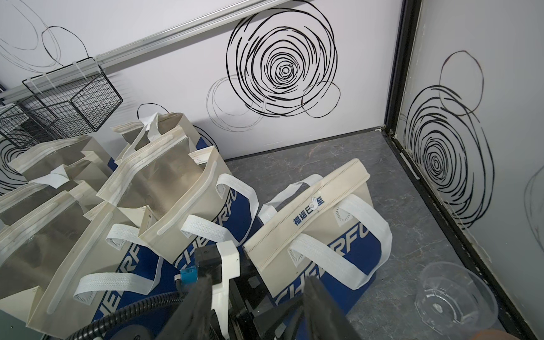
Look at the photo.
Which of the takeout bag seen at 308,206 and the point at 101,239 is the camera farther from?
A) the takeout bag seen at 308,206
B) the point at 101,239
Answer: B) the point at 101,239
